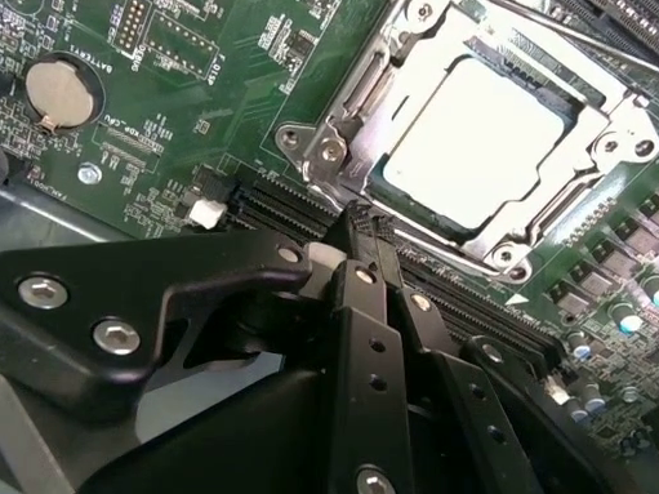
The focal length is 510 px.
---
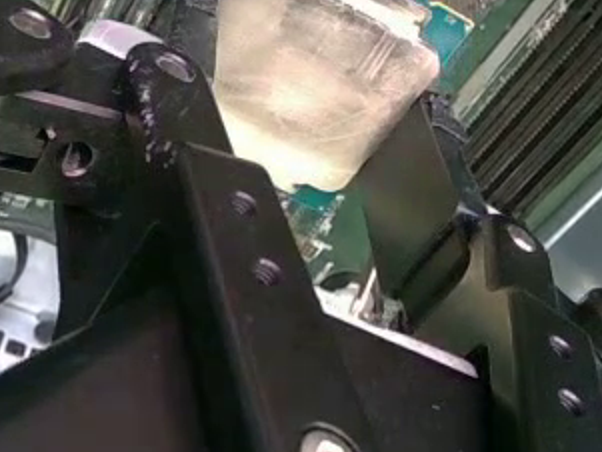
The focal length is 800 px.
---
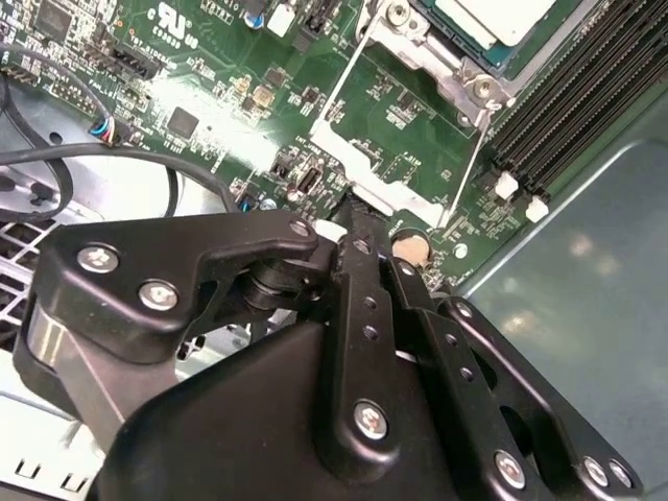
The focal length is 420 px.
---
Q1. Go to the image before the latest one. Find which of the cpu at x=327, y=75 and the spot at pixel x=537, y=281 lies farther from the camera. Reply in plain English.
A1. The cpu at x=327, y=75 is further away.

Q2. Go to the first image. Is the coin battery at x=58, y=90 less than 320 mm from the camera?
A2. Yes

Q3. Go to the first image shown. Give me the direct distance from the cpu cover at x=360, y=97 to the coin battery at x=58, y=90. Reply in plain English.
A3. Around 89 mm, point to point.

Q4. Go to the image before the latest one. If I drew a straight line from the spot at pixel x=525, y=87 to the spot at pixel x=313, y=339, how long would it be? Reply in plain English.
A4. 182 mm or so.

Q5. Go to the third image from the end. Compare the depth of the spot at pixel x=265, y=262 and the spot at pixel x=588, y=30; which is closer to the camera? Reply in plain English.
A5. The spot at pixel x=265, y=262 is in front.

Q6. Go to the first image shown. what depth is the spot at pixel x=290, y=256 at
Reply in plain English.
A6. Maybe 111 mm.

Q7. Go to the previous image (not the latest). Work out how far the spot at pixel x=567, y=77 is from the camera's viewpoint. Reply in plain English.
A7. Depth: 234 mm.

